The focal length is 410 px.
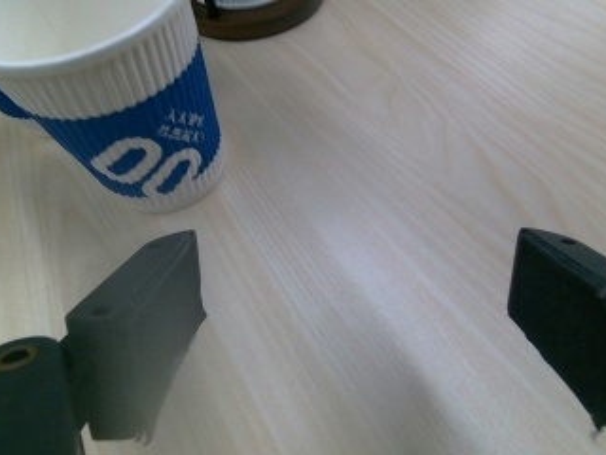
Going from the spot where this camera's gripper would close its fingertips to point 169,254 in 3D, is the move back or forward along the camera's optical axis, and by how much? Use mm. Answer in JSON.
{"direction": "back", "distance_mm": 24}

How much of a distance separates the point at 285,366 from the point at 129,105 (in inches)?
4.21

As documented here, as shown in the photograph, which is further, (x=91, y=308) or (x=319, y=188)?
(x=319, y=188)

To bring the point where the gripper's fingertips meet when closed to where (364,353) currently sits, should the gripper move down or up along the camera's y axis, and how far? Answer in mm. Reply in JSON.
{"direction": "down", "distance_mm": 42}

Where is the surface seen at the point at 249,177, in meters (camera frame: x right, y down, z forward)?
(-0.026, -0.025, 0.206)

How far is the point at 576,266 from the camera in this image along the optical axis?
0.249ft

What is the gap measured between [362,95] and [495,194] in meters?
0.091

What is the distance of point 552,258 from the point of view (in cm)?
8.1

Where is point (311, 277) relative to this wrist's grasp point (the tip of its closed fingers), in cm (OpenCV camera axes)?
(-1.0, 1.5, 6.2)

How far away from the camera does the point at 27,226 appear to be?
0.204 metres

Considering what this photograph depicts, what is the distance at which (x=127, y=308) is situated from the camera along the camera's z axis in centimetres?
6.9

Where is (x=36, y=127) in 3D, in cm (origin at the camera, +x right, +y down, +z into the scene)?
(-15.1, -5.6, 23.8)

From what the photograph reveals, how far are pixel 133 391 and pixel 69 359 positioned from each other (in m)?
0.011

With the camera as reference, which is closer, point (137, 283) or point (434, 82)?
point (137, 283)

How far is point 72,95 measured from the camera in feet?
0.412

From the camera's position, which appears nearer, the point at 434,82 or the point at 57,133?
the point at 57,133

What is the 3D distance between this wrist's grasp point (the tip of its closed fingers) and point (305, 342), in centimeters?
6.2

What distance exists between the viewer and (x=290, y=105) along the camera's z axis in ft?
0.755

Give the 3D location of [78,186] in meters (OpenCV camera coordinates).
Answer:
(-0.114, -0.021, 0.214)

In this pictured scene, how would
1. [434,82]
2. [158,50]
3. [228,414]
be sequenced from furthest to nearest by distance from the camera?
[434,82], [228,414], [158,50]

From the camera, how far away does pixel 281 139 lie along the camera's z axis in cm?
21.7

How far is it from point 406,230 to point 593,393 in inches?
4.46

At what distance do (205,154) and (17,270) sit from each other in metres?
0.102

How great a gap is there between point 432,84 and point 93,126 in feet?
0.572

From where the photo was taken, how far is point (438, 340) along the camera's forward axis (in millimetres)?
155

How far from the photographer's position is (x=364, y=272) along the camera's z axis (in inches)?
6.80

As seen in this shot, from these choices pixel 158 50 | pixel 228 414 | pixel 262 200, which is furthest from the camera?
pixel 262 200
